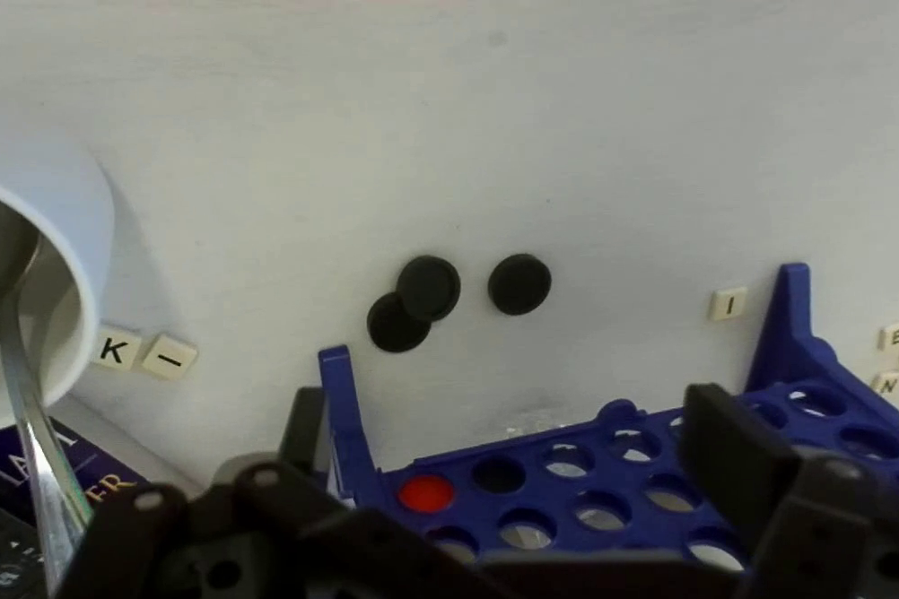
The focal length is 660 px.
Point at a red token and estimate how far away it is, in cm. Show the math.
Location: (426, 494)
Endpoints: (397, 494), (454, 494)
Size in pixels = 454 − 397 = 57 px
Physical size ≈ 2.6 cm
Distance from the camera = focal length × physical size / size in pixels = 660 × 2.6 / 57 = 30.1 cm
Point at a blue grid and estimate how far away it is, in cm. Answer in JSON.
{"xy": [475, 507], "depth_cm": 29.0}
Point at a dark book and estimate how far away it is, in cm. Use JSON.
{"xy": [91, 455], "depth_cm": 29.0}
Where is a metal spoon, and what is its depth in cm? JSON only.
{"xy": [21, 377], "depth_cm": 19.3}
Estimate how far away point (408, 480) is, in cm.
30.7
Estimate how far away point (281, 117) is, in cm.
25.6
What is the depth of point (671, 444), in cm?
31.9
